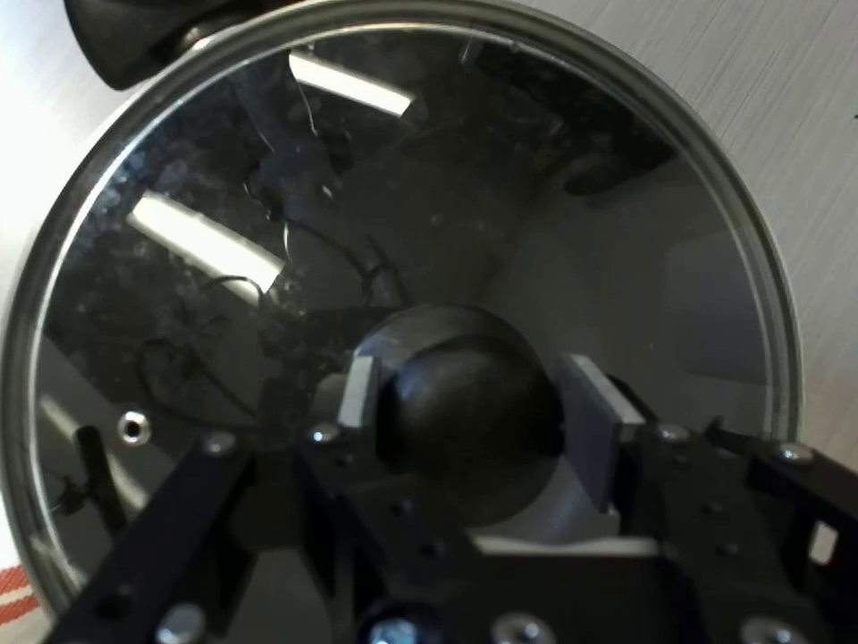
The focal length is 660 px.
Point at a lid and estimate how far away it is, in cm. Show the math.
Pixel: (384, 157)
Edge pixels: (5, 349), (736, 174)
Apparent span = √((736 − 5)² + (349 − 174)²) = 752 px
True span ≈ 23.3 cm
Distance = focal length × true span ÷ apparent span = 660 × 23.3 ÷ 752 = 20.4 cm
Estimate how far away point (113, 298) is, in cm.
19.4
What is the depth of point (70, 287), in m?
0.194
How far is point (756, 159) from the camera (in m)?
0.343
